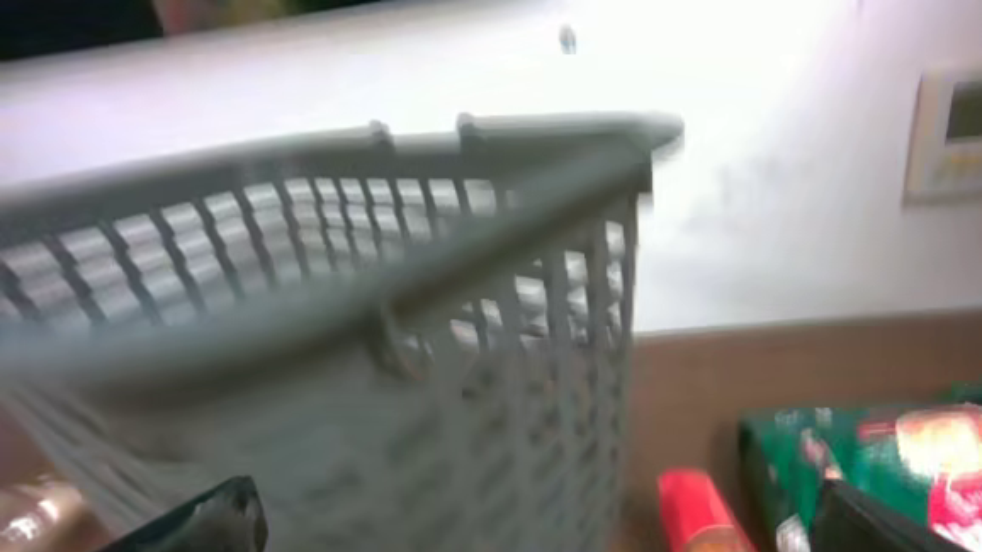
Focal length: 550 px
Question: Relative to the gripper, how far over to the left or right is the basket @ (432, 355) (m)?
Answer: left by 0.033 m

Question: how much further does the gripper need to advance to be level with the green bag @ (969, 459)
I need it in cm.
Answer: approx. 18.1 cm

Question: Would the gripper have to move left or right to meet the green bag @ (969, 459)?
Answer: right

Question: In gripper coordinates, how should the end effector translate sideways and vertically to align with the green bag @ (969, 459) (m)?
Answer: right by 0.248 m, down by 0.142 m

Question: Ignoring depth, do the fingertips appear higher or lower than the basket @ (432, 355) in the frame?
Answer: lower

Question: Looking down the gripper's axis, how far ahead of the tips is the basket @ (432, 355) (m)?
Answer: approx. 0.075 m

